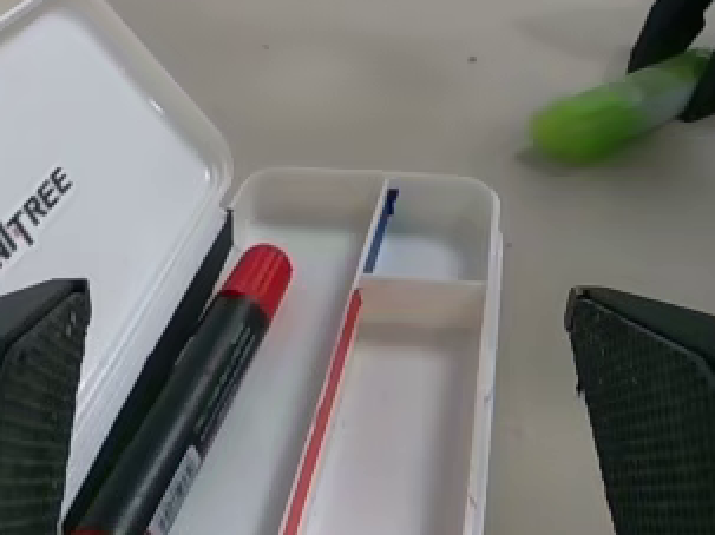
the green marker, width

Approx. 2.4 centimetres

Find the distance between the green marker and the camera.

Approx. 33.9 centimetres

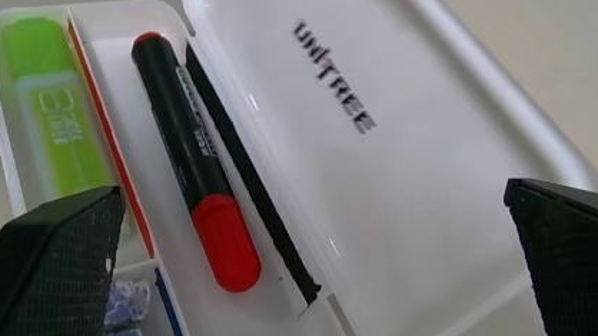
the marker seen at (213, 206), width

Approx. 1.6 centimetres

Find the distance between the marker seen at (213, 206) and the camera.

Approx. 20.1 centimetres

